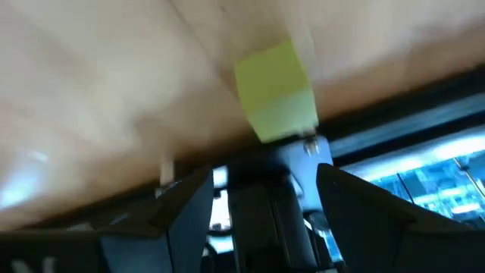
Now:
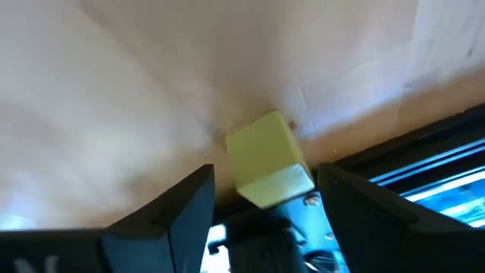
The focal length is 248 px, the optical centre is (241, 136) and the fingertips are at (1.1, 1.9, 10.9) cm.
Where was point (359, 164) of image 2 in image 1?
[363, 118]
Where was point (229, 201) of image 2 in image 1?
[232, 142]
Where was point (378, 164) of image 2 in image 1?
[381, 119]
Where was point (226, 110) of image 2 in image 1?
[234, 44]
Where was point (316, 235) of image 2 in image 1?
[313, 190]
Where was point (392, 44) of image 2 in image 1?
out of view
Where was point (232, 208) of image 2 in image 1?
[235, 149]
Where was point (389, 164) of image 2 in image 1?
[391, 120]
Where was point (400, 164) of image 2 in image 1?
[402, 121]
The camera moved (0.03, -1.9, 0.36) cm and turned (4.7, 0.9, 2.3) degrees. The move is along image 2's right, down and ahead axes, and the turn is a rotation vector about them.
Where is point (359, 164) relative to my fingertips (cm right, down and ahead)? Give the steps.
Match in image 1: (363, 118)
Lens distortion: small
Without the rotation = (363, 118) rotated by (-4.7, -0.9, -2.3) degrees = (357, 134)
Disparity in y = 134 - 164 = -30 px
Pixels from centre = 134 - 136 = -2 px
Depth = (focal length * move down - pixels from centre * move ahead) / disparity = (248 * (-1.9) - (-2) * 0.36) / (-30) = (-471.2 - (-0.72)) / (-30) = -470.48 / (-30) = 15.7 cm
Right of the camera = (x - centre x) * depth / focal length = (359 - 241) * 15.7 / 248 = 7.5 cm
Down from the camera = (y - centre y) * depth / focal length = (164 - 136) * 15.7 / 248 = 1.8 cm
Offset = (right, down, depth) - fingertips = (7.5, 1.8, 15.7) - (1.1, 1.9, 10.9) = (6.4, -0.1, 4.8) cm
Would the fingertips close on that exact spot? no
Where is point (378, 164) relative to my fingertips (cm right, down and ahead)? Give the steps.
Match in image 1: (381, 119)
Lens distortion: small
Without the rotation = (381, 119) rotated by (-4.7, -0.9, -2.3) degrees = (375, 134)
Disparity in y = 134 - 164 = -30 px
Pixels from centre = 134 - 136 = -2 px
Depth = (focal length * move down - pixels from centre * move ahead) / disparity = (248 * (-1.9) - (-2) * 0.36) / (-30) = (-471.2 - (-0.72)) / (-30) = -470.48 / (-30) = 15.7 cm
Right of the camera = (x - centre x) * depth / focal length = (378 - 241) * 15.7 / 248 = 8.7 cm
Down from the camera = (y - centre y) * depth / focal length = (164 - 136) * 15.7 / 248 = 1.8 cm
Offset = (right, down, depth) - fingertips = (8.7, 1.8, 15.7) - (1.1, 1.9, 10.9) = (7.6, -0.1, 4.8) cm
Would the fingertips close on that exact spot? no
